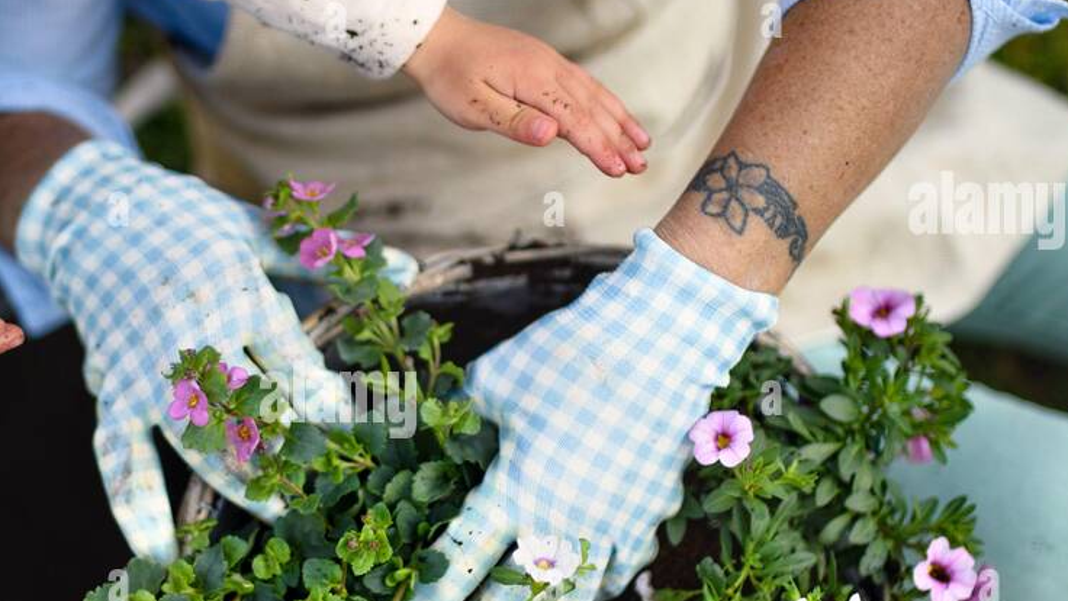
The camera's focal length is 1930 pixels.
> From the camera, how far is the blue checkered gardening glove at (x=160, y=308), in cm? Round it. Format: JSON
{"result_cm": 87}
